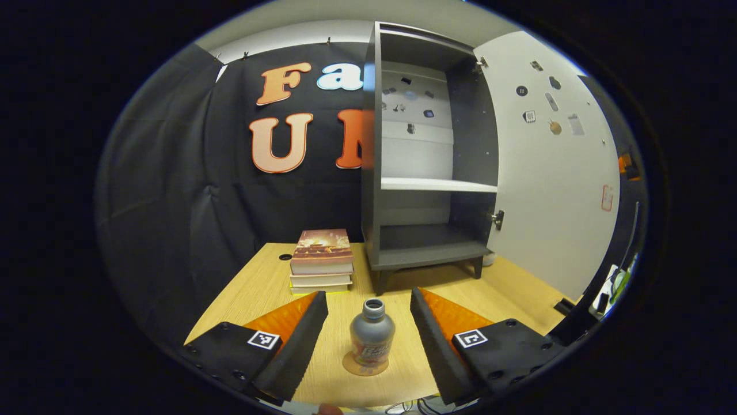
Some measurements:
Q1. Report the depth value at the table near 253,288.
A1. 11.6 centimeters

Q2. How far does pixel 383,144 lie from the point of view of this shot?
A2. 16.5 centimeters

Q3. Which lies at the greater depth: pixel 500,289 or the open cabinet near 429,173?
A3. the open cabinet near 429,173

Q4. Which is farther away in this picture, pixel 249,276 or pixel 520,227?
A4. pixel 249,276

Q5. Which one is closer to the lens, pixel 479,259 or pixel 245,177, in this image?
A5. pixel 479,259

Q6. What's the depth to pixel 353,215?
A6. 21.6 centimeters

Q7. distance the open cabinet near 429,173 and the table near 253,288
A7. 20.1 centimeters

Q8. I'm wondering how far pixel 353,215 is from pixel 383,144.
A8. 9.9 centimeters

